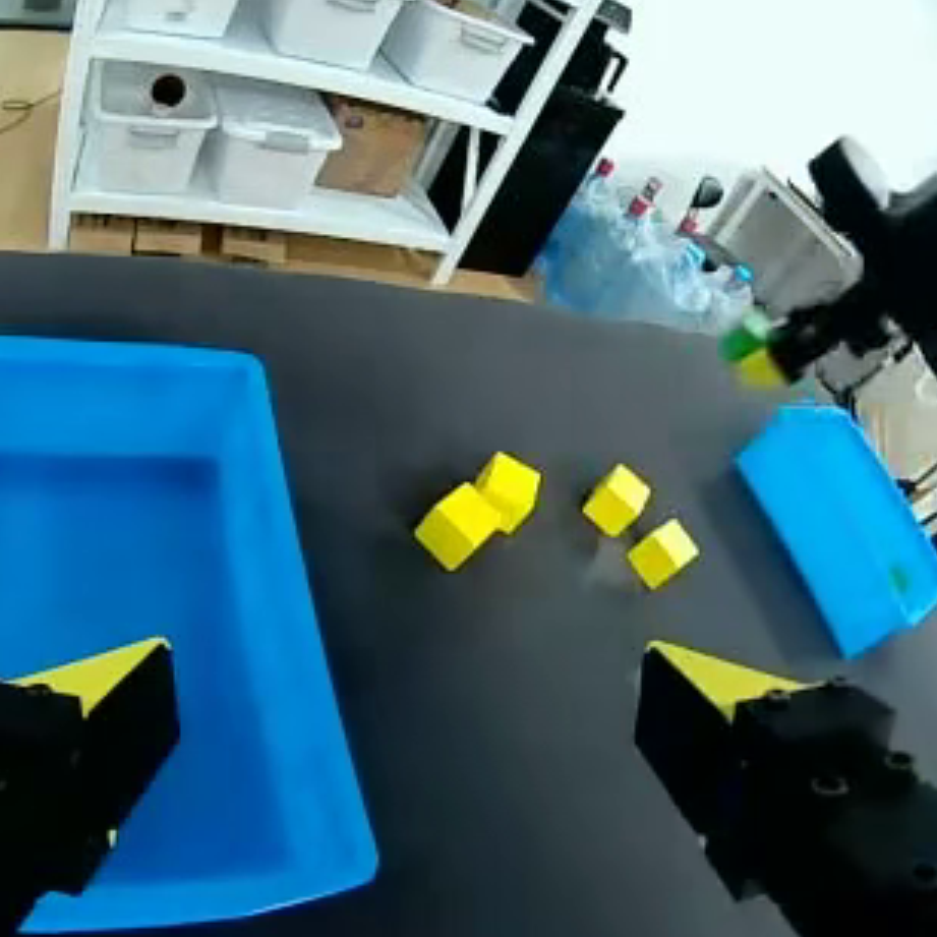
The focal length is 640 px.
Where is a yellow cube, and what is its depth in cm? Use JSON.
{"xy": [468, 517], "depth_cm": 33.5}
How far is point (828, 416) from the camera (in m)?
0.551
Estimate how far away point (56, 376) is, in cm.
25.4
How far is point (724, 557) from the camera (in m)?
0.449
